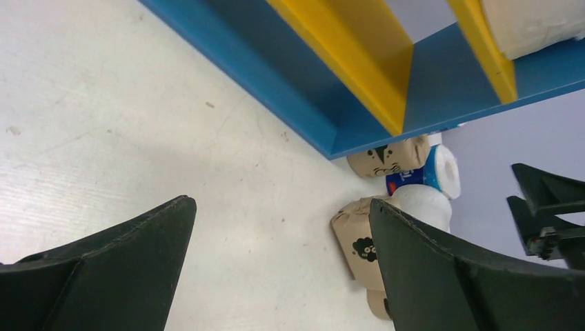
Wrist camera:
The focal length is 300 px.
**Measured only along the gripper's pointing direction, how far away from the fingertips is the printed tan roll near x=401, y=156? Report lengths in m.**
0.244 m

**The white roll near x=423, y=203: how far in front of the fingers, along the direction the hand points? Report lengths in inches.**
8.2 in

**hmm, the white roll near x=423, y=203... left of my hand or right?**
right

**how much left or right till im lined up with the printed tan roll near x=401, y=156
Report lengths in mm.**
right 182 mm

